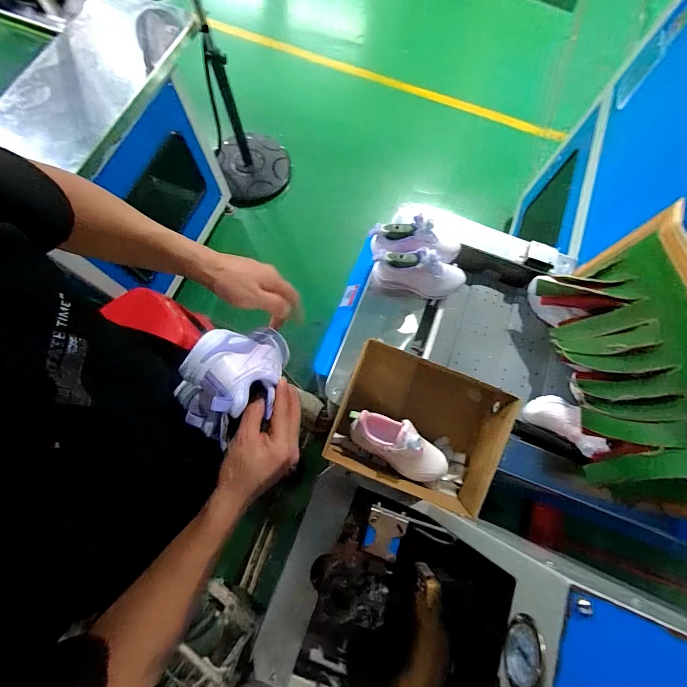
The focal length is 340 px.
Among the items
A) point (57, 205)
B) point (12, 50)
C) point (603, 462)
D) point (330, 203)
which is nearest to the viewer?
point (57, 205)

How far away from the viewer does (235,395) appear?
0.371 m

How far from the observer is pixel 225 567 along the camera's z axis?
1.237 metres

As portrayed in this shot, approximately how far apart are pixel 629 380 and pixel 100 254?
0.984m

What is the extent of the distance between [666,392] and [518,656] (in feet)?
2.108

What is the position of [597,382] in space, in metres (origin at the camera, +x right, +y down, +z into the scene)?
(0.585, 0.090, 0.777)

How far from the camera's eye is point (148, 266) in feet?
1.421

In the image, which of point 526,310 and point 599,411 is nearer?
point 599,411

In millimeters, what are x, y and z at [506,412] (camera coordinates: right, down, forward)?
(318, 135, 657)

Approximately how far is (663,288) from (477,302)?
0.372 meters

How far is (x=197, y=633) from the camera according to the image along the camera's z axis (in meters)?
0.924

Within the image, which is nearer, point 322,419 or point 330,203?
point 322,419

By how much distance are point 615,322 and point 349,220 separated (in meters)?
1.754

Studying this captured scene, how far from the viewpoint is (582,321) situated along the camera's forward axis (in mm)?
804

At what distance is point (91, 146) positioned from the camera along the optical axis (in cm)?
94.5

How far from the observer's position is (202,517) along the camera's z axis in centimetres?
38.6

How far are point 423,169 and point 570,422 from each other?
191.3cm

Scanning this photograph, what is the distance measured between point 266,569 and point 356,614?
0.960m

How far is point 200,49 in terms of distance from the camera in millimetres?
1222

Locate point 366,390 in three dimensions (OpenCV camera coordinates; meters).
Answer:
(0.055, 0.111, 0.792)

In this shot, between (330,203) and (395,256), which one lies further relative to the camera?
(330,203)

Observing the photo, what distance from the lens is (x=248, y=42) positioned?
213.2 centimetres

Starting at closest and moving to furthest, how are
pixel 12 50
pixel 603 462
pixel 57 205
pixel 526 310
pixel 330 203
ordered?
pixel 57 205 → pixel 603 462 → pixel 526 310 → pixel 12 50 → pixel 330 203
